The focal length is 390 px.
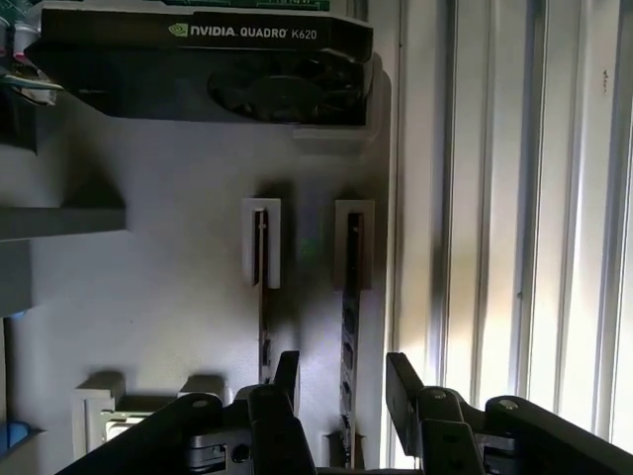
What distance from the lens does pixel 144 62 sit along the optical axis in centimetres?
10.4

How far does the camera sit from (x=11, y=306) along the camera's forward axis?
0.540 ft

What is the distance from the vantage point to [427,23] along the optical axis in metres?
0.171

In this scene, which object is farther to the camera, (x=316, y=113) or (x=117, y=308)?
(x=117, y=308)

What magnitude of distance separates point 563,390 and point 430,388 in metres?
0.109

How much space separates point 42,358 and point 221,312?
8.7cm

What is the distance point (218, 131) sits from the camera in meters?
0.169

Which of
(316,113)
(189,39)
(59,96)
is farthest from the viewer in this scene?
(59,96)

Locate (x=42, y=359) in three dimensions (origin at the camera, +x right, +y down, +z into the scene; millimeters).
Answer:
(-127, 55, 179)

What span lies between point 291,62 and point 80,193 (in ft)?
0.403

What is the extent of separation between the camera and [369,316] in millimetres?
177

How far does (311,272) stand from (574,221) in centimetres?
12.3

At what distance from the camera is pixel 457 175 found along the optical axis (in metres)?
0.176

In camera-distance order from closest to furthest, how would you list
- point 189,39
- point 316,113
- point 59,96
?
point 189,39 < point 316,113 < point 59,96

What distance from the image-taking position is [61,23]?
0.095 meters

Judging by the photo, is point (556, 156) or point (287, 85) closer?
point (287, 85)

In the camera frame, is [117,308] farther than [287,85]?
Yes

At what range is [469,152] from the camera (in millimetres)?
175

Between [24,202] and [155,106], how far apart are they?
0.087 m

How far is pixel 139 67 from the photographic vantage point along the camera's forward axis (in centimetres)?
10.7

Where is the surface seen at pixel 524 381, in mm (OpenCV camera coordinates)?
(99, 67, 185)

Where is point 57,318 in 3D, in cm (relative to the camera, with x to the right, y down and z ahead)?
(-11.9, 3.5, 17.7)

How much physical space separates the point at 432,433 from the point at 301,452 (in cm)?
3.2
